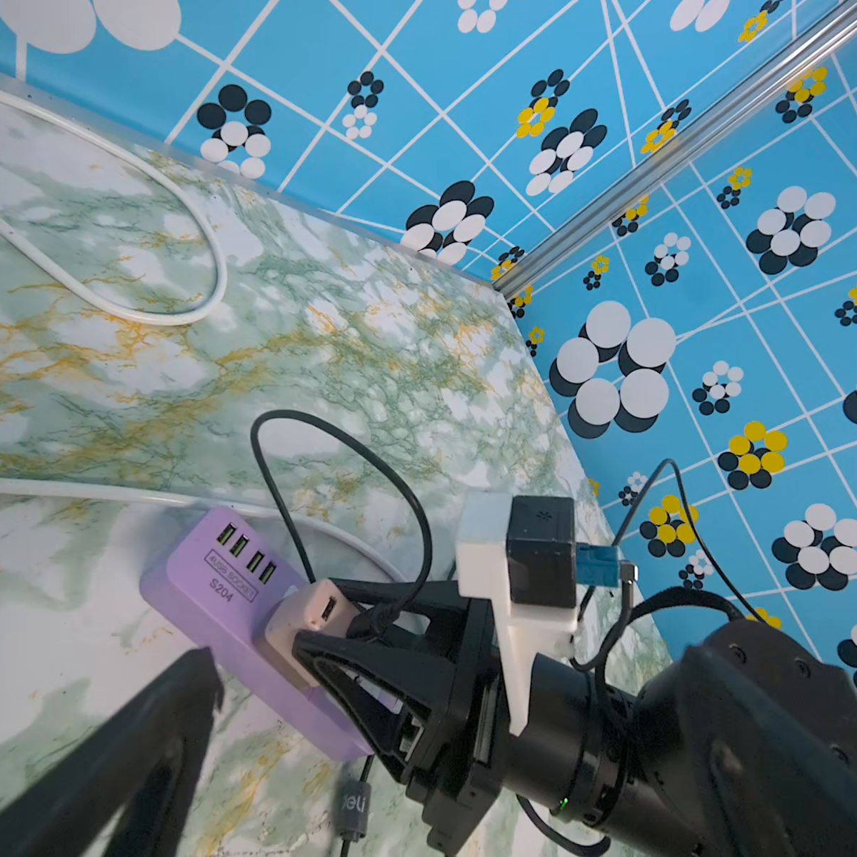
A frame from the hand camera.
In which direction and by how much should the end effector translate sideways to align with the lilac power strip?
(A) 118 millimeters to the right (B) 118 millimeters to the left
B
Quick check: fingertips to the lilac power strip, along the approach axis, how far?
(A) 61 millimeters (B) 125 millimeters (C) 15 millimeters (D) 30 millimeters
B
